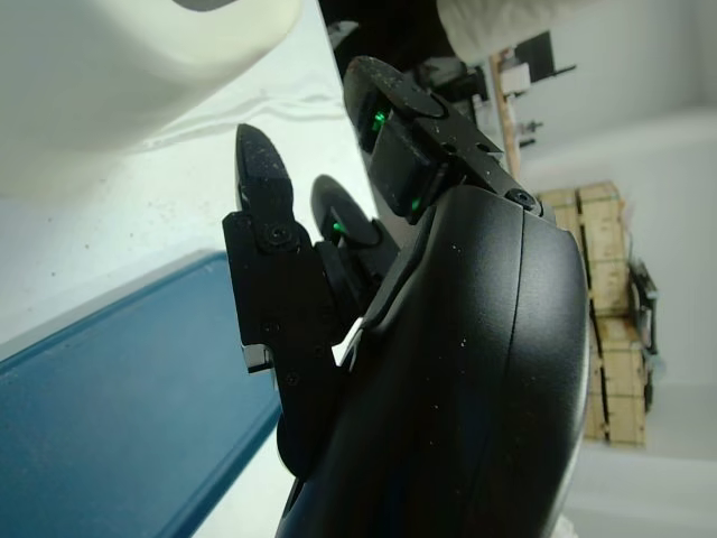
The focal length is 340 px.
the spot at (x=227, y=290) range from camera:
11 in.
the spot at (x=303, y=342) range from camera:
3 in.
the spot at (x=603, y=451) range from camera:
105 in.
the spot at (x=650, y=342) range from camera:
91 in.
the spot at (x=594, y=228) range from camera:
90 in.
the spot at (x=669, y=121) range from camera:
87 in.
